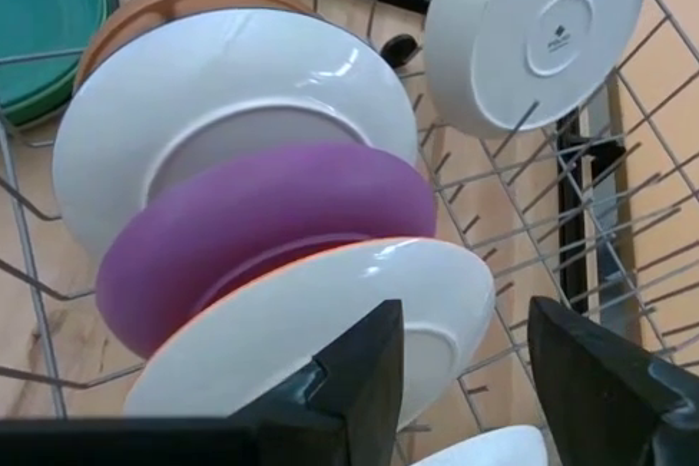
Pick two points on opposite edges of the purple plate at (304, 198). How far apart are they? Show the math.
Actual span ≈ 16.3 cm
Opposite edges: (97, 298), (408, 165)
Span in the image = √((408 - 97)² + (298 - 165)²) = 338 px
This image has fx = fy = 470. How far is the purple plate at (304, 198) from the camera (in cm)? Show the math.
Depth = focal length × actual span / span in the image = 470 × 16.3 / 338 = 22.7 cm
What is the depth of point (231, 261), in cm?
20.6
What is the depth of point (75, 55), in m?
0.386
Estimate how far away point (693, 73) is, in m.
0.596
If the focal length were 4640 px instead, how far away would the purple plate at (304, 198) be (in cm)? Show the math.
Depth = focal length × actual span / span in the image = 4640 × 16.3 / 338 = 223.8 cm
